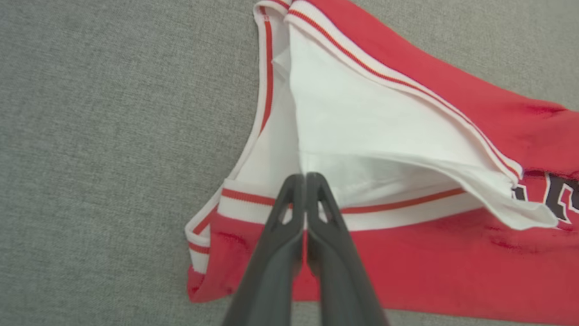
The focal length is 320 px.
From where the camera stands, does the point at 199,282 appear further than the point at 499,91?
No

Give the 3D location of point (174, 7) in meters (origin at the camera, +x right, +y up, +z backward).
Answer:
(-0.066, 0.089, -0.179)

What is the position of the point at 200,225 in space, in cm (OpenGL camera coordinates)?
(-4.3, -3.0, -15.1)

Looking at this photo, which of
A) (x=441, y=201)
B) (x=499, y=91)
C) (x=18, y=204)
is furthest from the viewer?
(x=499, y=91)

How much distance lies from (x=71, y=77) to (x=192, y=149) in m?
0.068

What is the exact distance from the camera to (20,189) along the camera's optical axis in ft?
0.454

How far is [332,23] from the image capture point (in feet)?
0.574

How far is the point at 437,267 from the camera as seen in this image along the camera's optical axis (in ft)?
0.582

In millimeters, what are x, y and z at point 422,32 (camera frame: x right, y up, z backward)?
(99, 97, -230)

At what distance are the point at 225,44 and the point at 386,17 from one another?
0.121 m

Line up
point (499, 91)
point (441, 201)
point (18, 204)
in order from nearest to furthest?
point (18, 204) → point (441, 201) → point (499, 91)

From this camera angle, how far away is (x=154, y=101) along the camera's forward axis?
6.37 inches

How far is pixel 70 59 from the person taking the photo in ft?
0.513

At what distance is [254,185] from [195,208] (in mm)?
35

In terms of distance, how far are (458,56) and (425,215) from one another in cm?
13.4

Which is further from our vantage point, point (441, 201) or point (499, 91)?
point (499, 91)

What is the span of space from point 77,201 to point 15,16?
0.334 ft

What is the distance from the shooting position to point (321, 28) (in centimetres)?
16.9

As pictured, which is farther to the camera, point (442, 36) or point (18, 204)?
point (442, 36)

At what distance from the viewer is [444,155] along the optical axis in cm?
16.8

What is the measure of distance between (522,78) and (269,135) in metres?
0.226

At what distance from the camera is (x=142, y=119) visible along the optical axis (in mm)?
158

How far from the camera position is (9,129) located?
0.465ft
